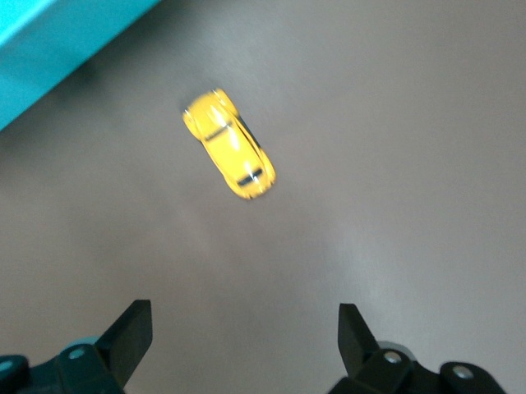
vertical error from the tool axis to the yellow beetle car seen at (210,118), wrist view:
12.4 centimetres up
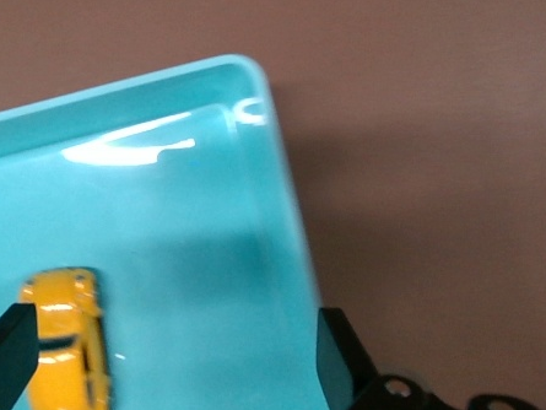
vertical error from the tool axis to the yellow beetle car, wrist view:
8.0 centimetres down
